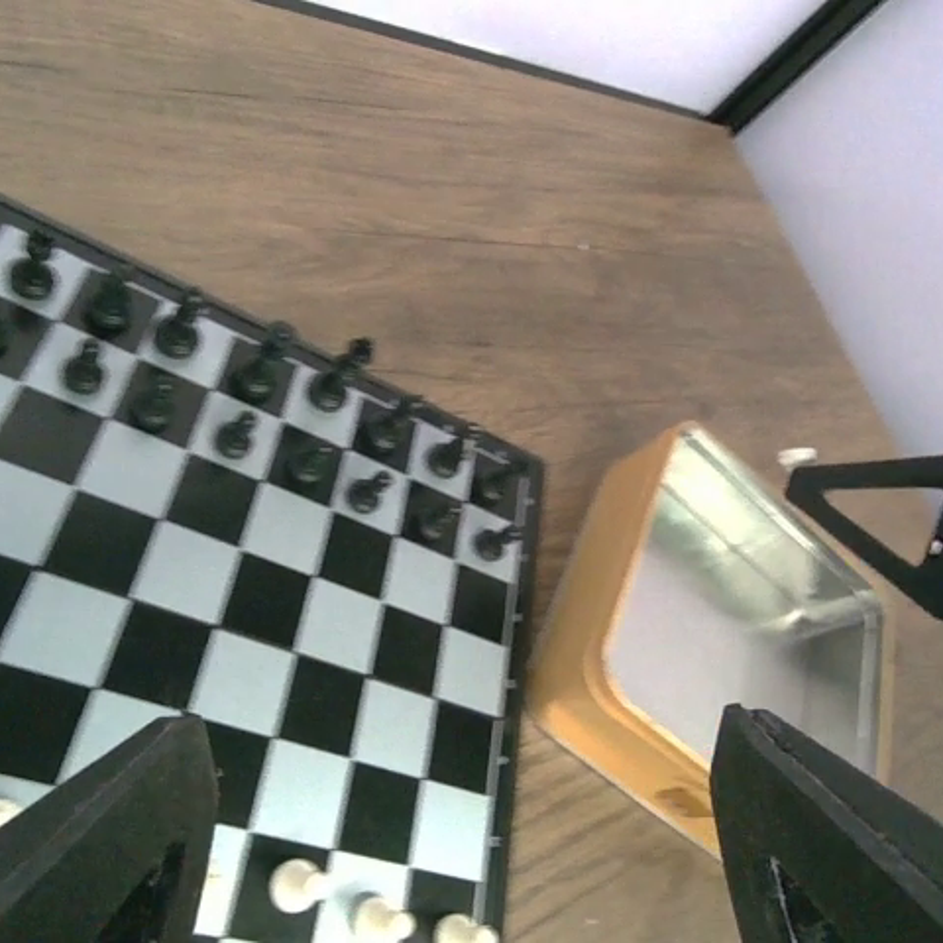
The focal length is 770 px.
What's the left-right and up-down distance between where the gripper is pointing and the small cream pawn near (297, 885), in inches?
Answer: 2.2 inches left and 6.3 inches down in the gripper's own frame.
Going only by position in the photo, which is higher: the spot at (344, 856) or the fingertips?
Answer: In the photo, the fingertips appear higher than the spot at (344, 856).
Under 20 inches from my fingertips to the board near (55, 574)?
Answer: yes
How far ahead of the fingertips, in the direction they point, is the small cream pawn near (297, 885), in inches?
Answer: Still 4.1 inches.
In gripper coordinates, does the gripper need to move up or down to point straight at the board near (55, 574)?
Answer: In the gripper's frame, pointing straight at the board near (55, 574) requires the gripper to move down.
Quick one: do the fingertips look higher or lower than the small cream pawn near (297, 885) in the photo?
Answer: The fingertips are higher in the photo.
